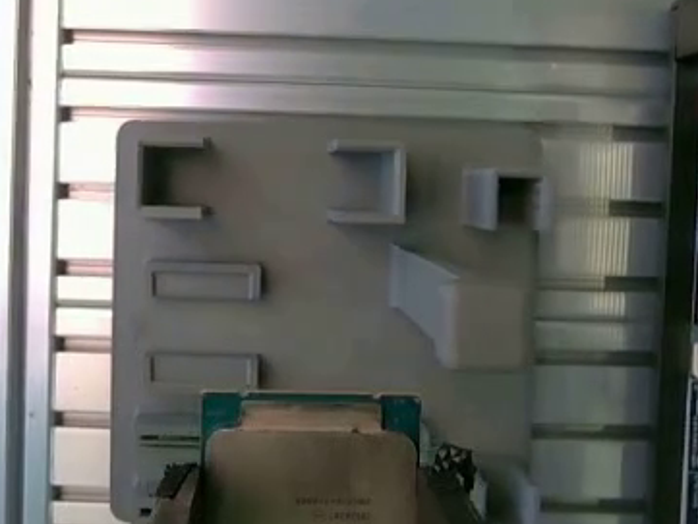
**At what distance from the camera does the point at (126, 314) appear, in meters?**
0.386 m.

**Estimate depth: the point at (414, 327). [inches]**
16.0 in, roughly.

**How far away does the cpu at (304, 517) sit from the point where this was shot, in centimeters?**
About 15.9 cm.

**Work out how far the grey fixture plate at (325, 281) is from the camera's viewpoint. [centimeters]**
That's 39.7 cm.

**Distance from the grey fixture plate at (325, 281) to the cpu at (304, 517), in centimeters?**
Around 24.2 cm, point to point.

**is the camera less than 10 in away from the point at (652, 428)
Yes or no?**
No

